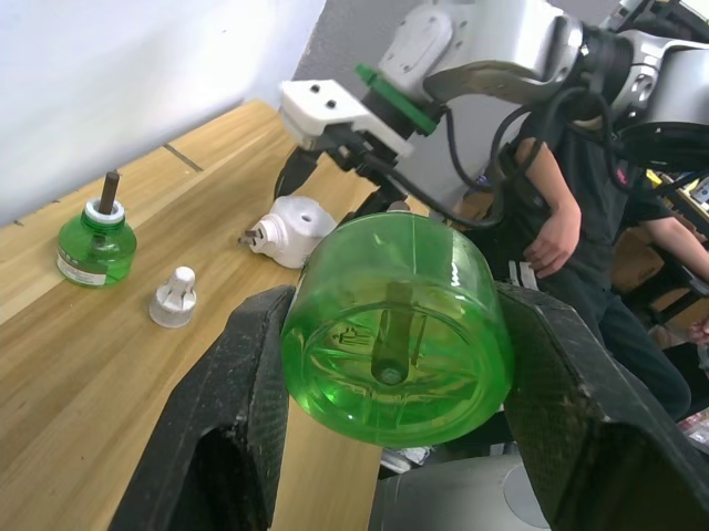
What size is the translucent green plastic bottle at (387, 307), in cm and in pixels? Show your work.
True size: about 5.1 cm
Edges: (370, 216), (413, 446)
Apparent size = sqrt((413 - 370)^2 + (446 - 216)^2) = 234 px
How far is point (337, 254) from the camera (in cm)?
9.0
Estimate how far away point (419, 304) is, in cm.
7.5
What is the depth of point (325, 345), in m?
0.083
